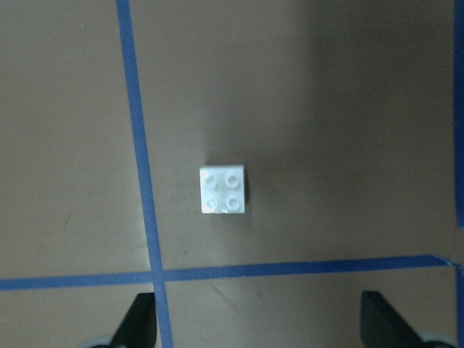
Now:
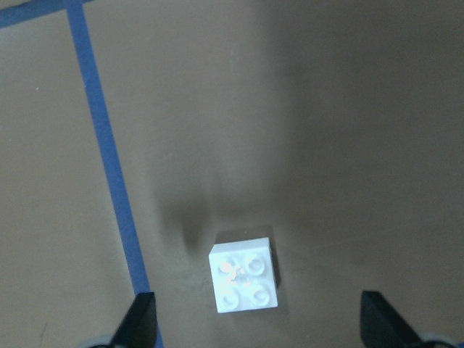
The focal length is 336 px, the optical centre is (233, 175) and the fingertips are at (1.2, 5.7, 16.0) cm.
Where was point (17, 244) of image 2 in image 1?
[54, 147]
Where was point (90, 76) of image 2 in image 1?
[125, 22]
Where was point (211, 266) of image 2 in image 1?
[200, 178]
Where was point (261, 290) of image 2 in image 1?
[234, 199]
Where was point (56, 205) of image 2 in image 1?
[88, 120]
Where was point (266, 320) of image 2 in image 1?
[235, 226]
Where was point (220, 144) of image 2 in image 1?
[217, 90]
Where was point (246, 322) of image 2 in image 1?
[221, 225]
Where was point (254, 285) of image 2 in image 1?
[229, 195]
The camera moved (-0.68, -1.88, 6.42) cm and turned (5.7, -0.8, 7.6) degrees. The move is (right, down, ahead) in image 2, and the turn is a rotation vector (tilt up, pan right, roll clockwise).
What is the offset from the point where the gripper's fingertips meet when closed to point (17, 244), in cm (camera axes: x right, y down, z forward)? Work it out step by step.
Match in image 1: (54, 147)
Lens distortion: small
With the camera's turn undone = (54, 147) rotated by (-5.7, 0.8, -7.6) degrees = (60, 204)
Shift in x = 60 − 17 = 43 px
Pixels from centre = 60 − 233 = -173 px
Depth = (focal length × move right − pixels from centre × move ahead) ÷ shift = (336 × (-0.68) − (-173) × 6.42) ÷ 43 = (-228.48 − (-1110.66)) ÷ 43 = 882.18 ÷ 43 = 20.5 cm
Right of the camera = (x − centre x) × depth ÷ focal length = (17 − 233) × 20.5 ÷ 336 = -13.2 cm
Down from the camera = (y − centre y) × depth ÷ focal length = (244 − 175) × 20.5 ÷ 336 = 4.2 cm
Offset = (right, down, depth) − fingertips = (-13.2, 4.2, 20.5) − (1.2, 5.7, 16.0) = (-14.4, -1.5, 4.5) cm
Would the fingertips close on that exact spot? no
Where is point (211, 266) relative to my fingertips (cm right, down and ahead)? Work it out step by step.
Match in image 1: (200, 178)
Lens distortion: small
With the camera's turn undone = (200, 178) rotated by (-5.7, 0.8, -7.6) degrees = (207, 216)
Shift in y = 216 − 266 = -50 px
Pixels from centre = 216 − 175 = 41 px
Depth = (focal length × move down − pixels from centre × move ahead) ÷ shift = (336 × (-1.88) − 41 × 6.42) ÷ (-50) = (-631.68 − 263.22) ÷ (-50) = -894.9 ÷ (-50) = 17.9 cm
Right of the camera = (x − centre x) × depth ÷ focal length = (211 − 233) × 17.9 ÷ 336 = -1.2 cm
Down from the camera = (y − centre y) × depth ÷ focal length = (266 − 175) × 17.9 ÷ 336 = 4.8 cm
Offset = (right, down, depth) − fingertips = (-1.2, 4.8, 17.9) − (1.2, 5.7, 16.0) = (-2.4, -0.9, 1.9) cm
Would the fingertips close on that exact spot? no
